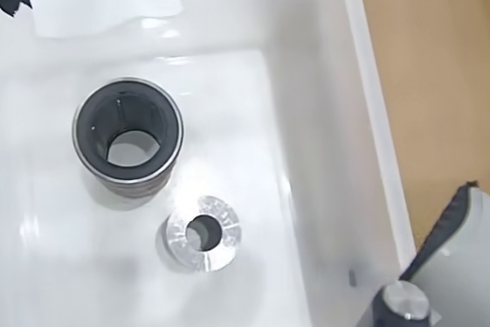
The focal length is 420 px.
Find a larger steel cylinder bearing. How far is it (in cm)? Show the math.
Position in the image: (131, 105)
Edges: (90, 96), (170, 172)
Size in pixels = √((170 − 90)² + (172 − 96)²) = 110 px
Actual size ≈ 5.3 cm
Depth = focal length × actual size ÷ size in pixels = 420 × 5.3 ÷ 110 = 20.2 cm
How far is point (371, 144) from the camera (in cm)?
17.8
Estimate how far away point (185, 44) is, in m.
0.269
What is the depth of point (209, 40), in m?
0.269
